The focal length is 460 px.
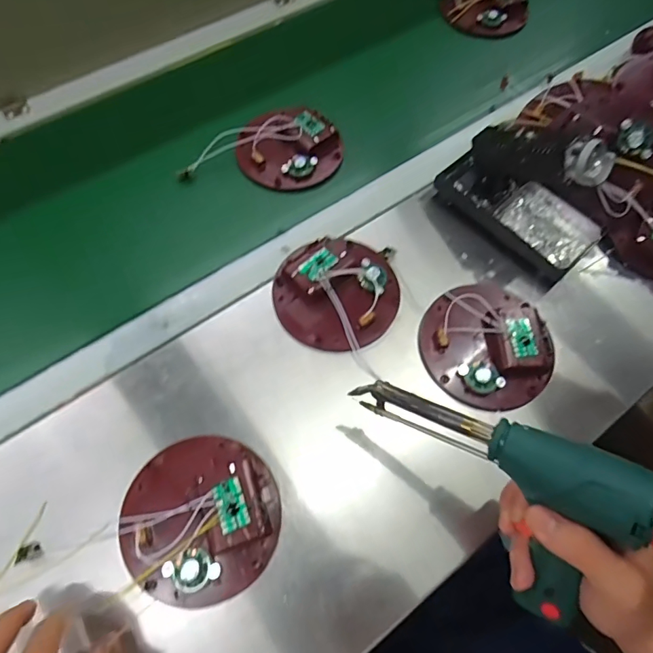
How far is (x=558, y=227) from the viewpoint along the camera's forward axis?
1.705 feet

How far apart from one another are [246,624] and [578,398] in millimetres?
833

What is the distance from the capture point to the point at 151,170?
108.3 cm

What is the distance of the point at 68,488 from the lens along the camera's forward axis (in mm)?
379

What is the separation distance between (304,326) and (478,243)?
23.5 centimetres

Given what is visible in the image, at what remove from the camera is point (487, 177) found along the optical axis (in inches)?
19.19

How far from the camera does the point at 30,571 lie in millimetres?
358

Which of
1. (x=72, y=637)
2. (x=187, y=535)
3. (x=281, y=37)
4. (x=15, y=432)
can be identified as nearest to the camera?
(x=72, y=637)

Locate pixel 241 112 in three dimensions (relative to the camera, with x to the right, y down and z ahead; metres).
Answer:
(-0.207, -0.520, 1.125)

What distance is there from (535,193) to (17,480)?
0.57m

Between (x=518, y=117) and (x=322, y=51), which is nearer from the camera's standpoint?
(x=518, y=117)

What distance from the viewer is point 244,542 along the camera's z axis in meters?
0.35

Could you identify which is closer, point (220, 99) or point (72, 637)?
point (72, 637)

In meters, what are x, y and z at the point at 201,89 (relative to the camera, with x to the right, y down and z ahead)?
(-0.288, -0.547, 1.071)

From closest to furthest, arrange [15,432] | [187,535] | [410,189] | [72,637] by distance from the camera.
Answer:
[72,637], [187,535], [15,432], [410,189]

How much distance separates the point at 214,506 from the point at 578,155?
1.365 ft

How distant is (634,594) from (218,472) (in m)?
0.28

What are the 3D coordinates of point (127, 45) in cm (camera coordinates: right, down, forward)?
(-41.9, -59.4, 97.8)

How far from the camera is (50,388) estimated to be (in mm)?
410

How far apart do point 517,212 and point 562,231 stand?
2.44 inches

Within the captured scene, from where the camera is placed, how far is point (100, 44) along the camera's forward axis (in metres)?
0.97

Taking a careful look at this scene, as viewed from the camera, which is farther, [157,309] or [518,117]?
[518,117]

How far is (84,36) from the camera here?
949 mm
